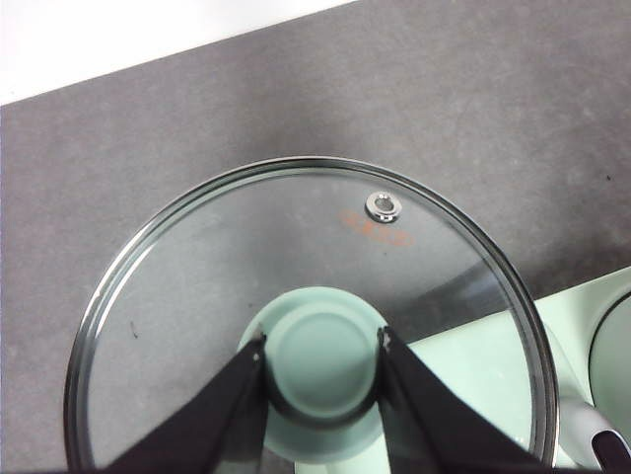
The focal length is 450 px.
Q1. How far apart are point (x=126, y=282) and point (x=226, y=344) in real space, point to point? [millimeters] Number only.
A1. 227

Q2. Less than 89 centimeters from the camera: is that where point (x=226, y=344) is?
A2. yep

